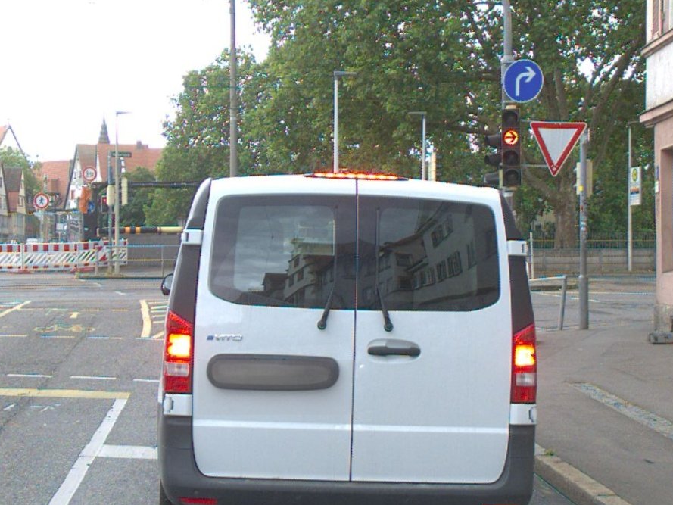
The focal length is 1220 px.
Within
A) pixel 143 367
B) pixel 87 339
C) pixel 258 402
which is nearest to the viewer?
pixel 258 402

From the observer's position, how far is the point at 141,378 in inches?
541

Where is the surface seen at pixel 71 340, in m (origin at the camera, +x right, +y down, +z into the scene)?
(-3.88, 1.22, 17.72)

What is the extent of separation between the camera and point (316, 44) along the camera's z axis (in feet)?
145

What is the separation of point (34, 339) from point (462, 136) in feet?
110

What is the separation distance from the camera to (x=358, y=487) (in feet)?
18.7

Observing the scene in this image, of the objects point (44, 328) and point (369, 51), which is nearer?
point (44, 328)

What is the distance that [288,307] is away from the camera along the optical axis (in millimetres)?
5635

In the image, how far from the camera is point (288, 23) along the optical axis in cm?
4450

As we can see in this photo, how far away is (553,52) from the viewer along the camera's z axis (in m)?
43.8

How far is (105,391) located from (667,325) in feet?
33.5

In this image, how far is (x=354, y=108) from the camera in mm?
48068

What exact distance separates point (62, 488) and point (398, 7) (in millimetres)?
35906

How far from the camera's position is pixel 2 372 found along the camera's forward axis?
13653 millimetres

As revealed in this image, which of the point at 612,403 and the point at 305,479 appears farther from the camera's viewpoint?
the point at 612,403

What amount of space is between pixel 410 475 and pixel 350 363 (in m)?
0.57

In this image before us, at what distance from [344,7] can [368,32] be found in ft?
3.82

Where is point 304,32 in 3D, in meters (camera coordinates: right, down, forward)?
(-1.16, -7.66, 44.64)

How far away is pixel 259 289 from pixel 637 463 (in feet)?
13.2

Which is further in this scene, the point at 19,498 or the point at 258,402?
the point at 19,498

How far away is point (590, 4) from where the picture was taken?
52816 mm

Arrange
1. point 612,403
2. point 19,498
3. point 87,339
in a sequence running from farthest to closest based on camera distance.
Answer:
point 87,339, point 612,403, point 19,498

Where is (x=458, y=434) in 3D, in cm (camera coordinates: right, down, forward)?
(57, 81, 571)
